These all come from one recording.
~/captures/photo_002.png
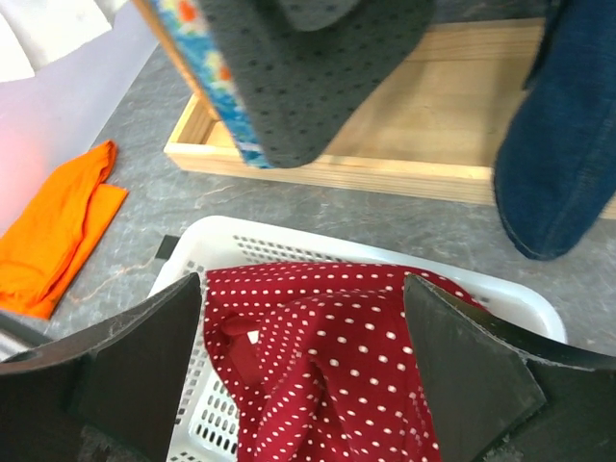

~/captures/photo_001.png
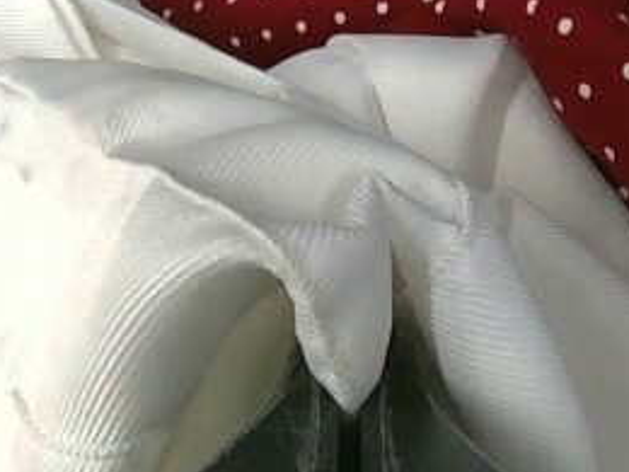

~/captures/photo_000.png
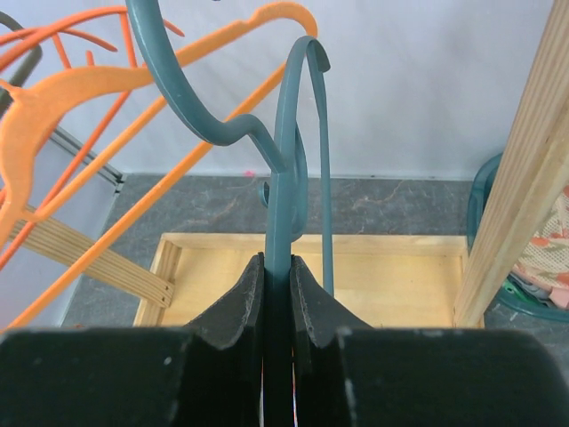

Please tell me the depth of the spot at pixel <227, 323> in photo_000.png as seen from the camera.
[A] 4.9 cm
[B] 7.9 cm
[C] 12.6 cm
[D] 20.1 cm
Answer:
B
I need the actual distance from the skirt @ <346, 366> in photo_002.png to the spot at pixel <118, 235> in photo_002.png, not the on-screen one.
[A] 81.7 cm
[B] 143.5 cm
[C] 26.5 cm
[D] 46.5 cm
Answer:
D
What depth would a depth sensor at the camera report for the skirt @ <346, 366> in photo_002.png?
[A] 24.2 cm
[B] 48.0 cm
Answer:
A
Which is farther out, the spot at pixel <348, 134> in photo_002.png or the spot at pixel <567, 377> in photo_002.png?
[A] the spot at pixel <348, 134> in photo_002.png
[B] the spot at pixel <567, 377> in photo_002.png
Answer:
A
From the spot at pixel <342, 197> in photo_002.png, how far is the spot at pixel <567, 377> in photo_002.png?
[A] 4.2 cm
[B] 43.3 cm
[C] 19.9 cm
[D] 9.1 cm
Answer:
B
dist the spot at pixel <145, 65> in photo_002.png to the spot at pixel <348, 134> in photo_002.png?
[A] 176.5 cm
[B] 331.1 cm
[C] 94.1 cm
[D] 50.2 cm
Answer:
D
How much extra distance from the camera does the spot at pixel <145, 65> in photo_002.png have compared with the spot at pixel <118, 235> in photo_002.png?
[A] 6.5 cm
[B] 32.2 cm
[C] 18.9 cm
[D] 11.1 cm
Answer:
C
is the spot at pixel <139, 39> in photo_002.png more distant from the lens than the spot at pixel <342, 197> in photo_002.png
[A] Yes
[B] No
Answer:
A
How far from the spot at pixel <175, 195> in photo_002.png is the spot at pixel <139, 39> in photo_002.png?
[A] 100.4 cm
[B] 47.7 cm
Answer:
B
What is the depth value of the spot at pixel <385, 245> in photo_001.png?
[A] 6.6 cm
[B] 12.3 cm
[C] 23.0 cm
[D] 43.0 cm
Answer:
B
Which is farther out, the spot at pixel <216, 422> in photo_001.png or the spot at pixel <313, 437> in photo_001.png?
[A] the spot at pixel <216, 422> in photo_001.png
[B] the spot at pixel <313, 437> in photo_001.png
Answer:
A
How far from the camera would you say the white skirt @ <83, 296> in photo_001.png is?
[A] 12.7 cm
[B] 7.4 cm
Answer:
A
